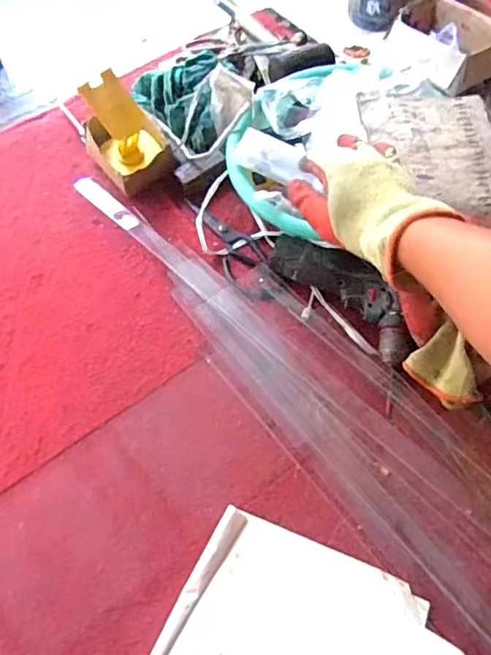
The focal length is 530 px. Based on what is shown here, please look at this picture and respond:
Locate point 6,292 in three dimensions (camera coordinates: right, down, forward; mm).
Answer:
(-329, -49, 726)

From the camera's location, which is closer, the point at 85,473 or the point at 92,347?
the point at 85,473

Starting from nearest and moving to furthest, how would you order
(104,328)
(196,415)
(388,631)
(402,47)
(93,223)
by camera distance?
(388,631), (196,415), (104,328), (93,223), (402,47)

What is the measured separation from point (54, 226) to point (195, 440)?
0.392m

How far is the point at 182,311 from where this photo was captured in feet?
2.333

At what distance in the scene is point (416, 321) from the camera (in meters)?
0.630

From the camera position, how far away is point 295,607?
1.726 feet

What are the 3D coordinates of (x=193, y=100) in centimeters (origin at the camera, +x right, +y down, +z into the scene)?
(-7.9, -34.2, 79.4)

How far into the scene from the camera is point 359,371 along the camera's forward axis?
0.647m

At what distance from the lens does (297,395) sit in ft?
2.088

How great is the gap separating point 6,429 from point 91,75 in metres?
2.218

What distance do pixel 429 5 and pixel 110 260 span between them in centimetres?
228.1

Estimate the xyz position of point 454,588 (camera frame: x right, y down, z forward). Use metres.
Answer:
(0.211, 0.263, 0.532)

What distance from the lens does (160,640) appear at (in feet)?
1.679

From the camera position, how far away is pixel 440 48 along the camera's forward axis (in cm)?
221.4

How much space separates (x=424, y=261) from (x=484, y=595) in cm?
34.7

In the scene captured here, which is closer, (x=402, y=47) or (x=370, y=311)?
(x=370, y=311)

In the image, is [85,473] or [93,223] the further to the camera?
[93,223]

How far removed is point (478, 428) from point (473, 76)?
6.845 feet

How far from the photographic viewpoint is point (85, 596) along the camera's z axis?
545 mm

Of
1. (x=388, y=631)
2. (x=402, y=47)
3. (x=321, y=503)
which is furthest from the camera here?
(x=402, y=47)

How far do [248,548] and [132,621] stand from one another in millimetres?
136

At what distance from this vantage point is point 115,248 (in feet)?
2.500
